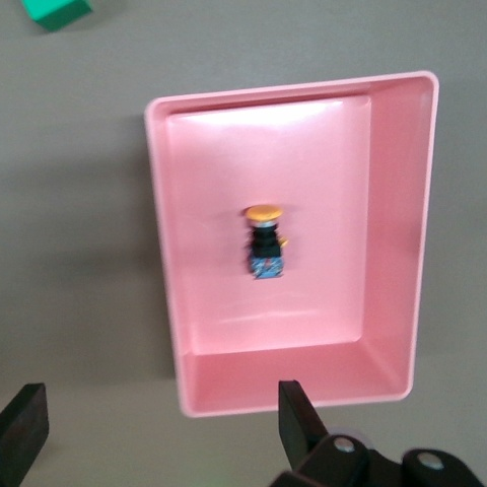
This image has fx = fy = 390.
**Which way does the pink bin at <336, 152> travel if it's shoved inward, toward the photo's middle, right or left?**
Left

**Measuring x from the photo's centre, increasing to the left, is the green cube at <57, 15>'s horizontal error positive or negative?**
Positive

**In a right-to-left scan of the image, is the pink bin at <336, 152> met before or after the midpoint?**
Before

